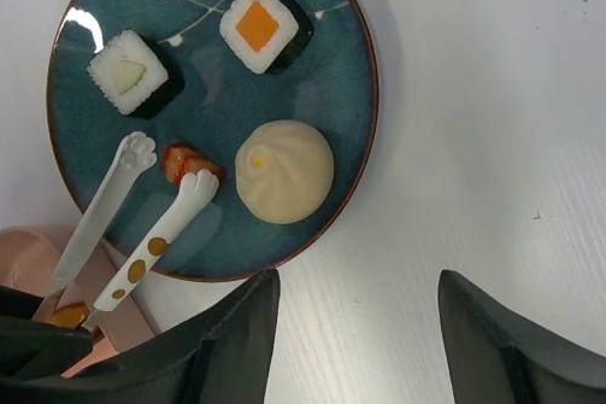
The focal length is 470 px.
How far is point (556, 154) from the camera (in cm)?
26.4
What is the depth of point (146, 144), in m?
0.284
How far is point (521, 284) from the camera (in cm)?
27.3
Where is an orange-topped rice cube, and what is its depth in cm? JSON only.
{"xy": [262, 24], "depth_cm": 25.9}
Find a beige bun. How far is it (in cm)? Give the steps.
Pixel: (284, 170)
Edge pixels: (284, 119), (284, 223)
Size in the image = 223 - 119 = 104 px
True size ≈ 5.7 cm
Distance from the camera = focal length × true size / size in the image = 470 × 5.7 / 104 = 25.8 cm
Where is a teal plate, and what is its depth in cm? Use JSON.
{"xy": [334, 82], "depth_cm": 27.1}
